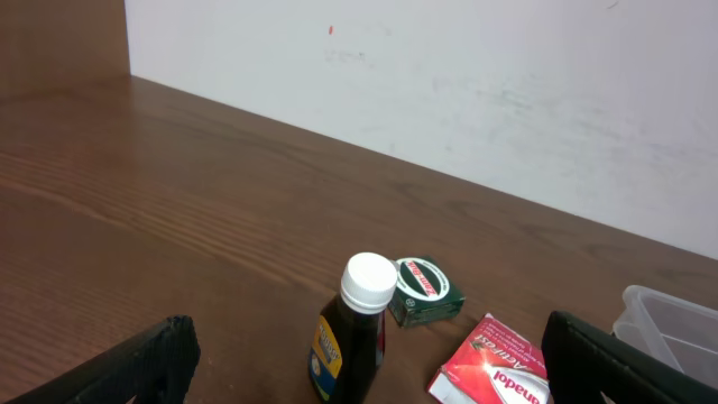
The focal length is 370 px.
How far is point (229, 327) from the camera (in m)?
0.278
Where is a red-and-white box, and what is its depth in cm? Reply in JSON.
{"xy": [491, 374], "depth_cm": 25.5}
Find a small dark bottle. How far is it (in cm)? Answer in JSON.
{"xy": [348, 342], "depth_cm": 20.8}
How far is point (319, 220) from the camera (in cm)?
42.1
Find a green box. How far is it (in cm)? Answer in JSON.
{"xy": [427, 301], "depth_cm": 31.4}
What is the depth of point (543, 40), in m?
0.489
